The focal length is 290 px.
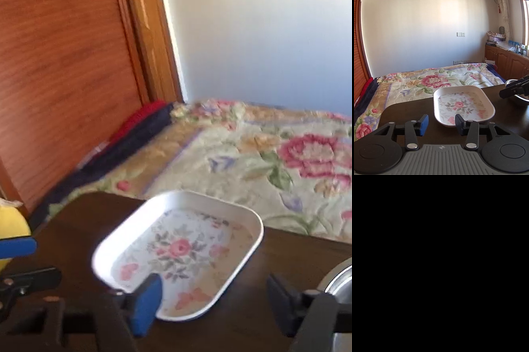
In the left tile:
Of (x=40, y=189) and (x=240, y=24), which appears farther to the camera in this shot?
(x=240, y=24)

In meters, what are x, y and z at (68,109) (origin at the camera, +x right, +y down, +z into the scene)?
(-0.358, -0.222, 0.918)

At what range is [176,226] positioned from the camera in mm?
324

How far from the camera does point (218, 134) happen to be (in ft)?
3.50

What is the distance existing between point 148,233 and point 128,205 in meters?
0.07

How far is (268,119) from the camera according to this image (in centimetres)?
113.3

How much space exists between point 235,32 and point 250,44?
12.7 centimetres

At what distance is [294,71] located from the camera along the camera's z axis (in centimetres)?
168.5

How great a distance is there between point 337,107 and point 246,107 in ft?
2.68

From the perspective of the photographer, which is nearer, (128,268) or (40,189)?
(128,268)

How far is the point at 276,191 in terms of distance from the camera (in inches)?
29.55

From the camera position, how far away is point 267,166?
85.1cm

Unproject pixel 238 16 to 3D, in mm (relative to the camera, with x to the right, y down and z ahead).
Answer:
(364, -1046, 1681)

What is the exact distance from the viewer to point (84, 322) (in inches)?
3.02

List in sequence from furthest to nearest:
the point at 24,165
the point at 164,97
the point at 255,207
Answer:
1. the point at 164,97
2. the point at 24,165
3. the point at 255,207

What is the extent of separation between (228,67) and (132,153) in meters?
1.24

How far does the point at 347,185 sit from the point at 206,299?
0.65 m

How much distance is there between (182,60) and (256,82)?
57.9 cm

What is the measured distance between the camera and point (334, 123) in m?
1.00

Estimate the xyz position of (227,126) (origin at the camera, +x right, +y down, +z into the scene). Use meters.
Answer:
(0.194, -0.191, 1.112)

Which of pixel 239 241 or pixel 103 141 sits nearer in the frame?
pixel 239 241

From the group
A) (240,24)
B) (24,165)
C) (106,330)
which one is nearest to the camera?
(106,330)

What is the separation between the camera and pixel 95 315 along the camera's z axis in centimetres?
7.5
